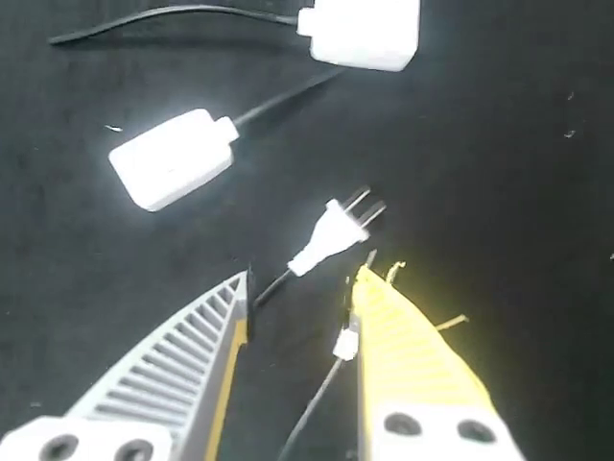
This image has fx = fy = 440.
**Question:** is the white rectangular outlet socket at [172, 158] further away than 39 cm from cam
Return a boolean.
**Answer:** False

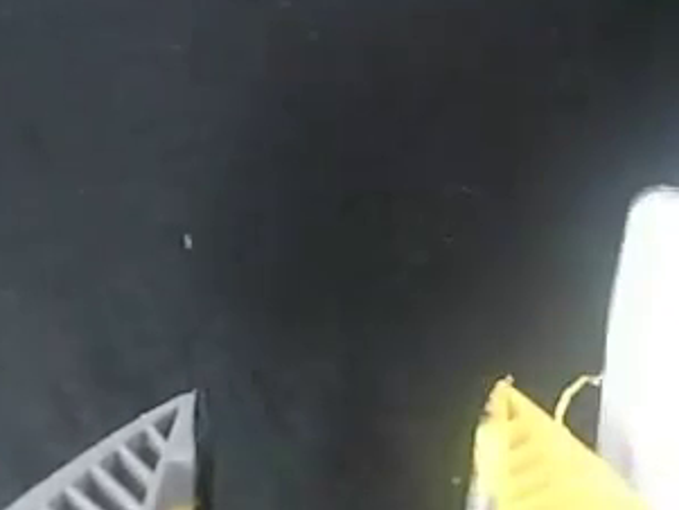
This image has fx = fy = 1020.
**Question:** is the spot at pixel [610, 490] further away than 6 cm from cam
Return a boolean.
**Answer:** True

